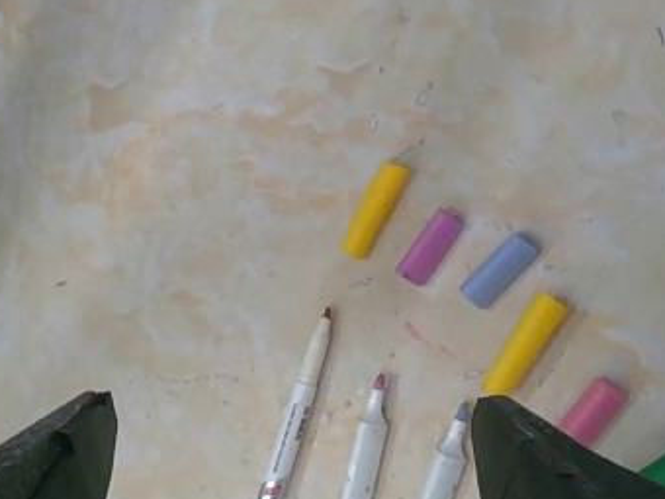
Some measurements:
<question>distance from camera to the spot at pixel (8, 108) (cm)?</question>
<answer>~46.5 centimetres.</answer>
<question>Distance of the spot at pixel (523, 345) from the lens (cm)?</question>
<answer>~27.3 centimetres.</answer>
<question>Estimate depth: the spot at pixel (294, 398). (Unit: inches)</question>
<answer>~12.7 inches.</answer>
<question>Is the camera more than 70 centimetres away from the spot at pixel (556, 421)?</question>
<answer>No.</answer>
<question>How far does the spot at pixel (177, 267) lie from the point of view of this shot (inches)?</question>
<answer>~14.9 inches.</answer>
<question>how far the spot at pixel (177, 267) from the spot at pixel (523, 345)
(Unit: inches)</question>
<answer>~7.1 inches.</answer>
